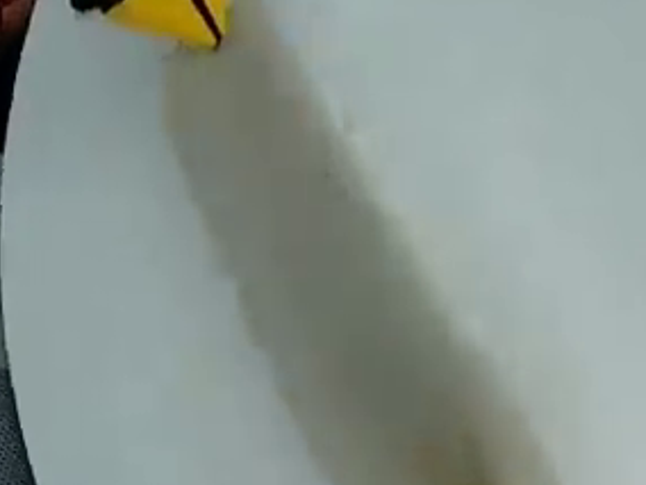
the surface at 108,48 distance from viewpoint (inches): 11
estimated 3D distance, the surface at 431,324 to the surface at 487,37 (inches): 5
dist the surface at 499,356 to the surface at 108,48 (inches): 12
